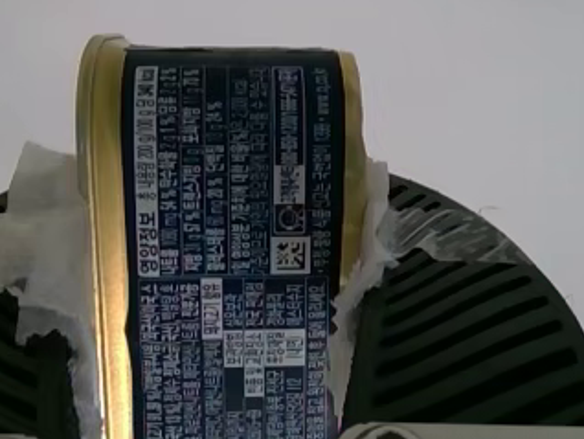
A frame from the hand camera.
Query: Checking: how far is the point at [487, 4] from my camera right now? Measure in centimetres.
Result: Approx. 62.4 cm.
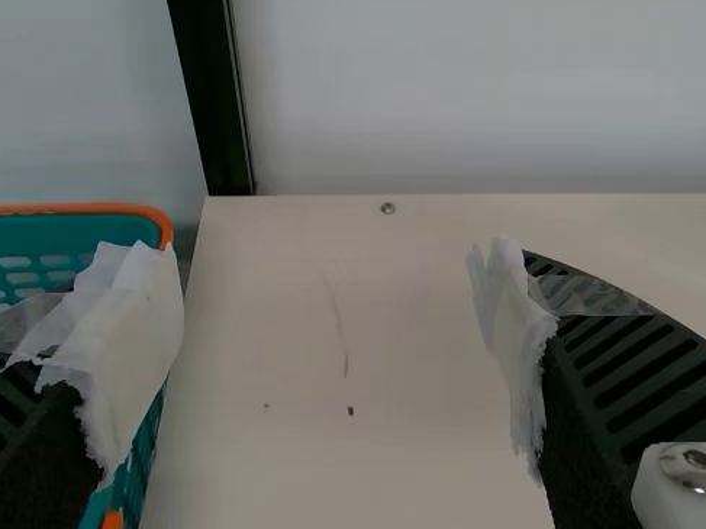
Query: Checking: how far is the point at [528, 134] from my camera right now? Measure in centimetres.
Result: Approx. 56.0 cm.
